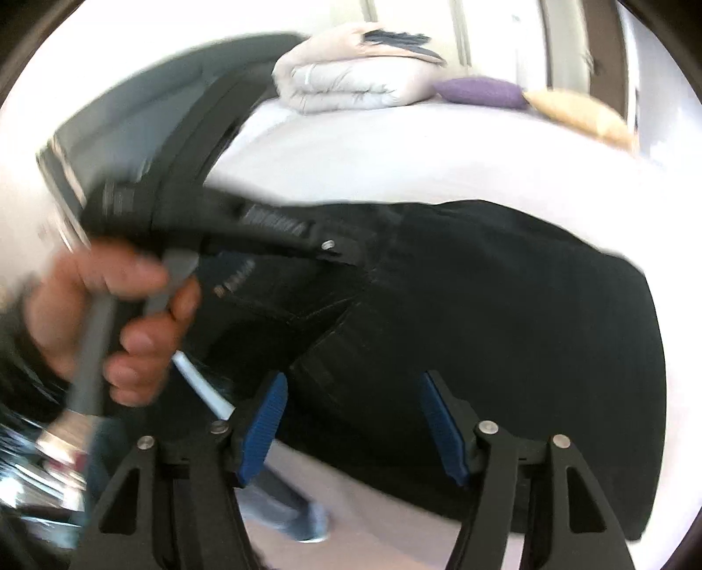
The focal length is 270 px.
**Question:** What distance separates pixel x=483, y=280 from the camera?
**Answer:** 17.0 cm

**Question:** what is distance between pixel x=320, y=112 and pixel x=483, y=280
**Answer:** 117.3 cm

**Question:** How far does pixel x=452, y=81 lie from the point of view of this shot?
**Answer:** 76.0 cm

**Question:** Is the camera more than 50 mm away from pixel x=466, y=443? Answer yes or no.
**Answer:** yes

